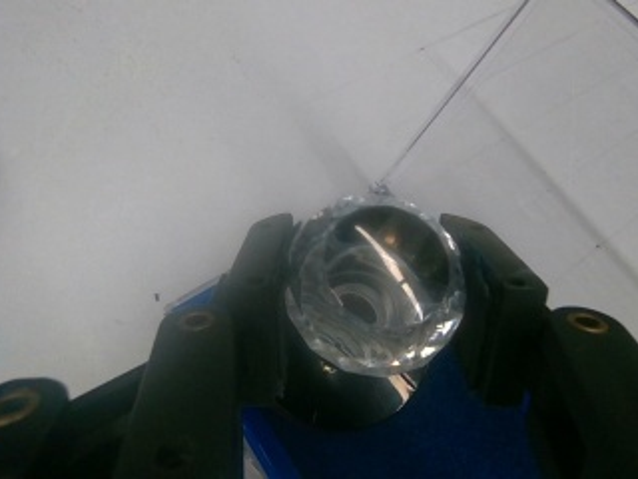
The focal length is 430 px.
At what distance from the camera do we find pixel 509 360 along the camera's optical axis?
0.078 metres

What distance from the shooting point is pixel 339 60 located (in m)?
0.201

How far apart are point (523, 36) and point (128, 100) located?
0.195 metres

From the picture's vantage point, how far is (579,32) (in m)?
0.226

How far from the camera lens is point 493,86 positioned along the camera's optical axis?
204 mm

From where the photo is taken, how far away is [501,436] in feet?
0.428

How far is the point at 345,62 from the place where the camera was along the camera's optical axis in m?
0.201

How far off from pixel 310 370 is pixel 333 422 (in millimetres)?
14

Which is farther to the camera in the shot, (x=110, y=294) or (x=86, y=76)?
(x=86, y=76)

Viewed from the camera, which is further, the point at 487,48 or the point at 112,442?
the point at 487,48

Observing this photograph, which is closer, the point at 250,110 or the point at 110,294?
the point at 110,294

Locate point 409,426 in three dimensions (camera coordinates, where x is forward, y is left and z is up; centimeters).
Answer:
(13.0, -2.7, -5.6)

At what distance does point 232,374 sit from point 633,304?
0.174 meters

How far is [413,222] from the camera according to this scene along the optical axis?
0.294 feet

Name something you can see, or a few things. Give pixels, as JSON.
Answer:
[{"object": "clear faceted knob", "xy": [371, 286]}]

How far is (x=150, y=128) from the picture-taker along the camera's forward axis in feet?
0.579

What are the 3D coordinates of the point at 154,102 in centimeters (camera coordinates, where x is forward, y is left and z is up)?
(18.1, 6.8, 5.7)

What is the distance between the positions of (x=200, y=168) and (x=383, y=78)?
9.4 centimetres
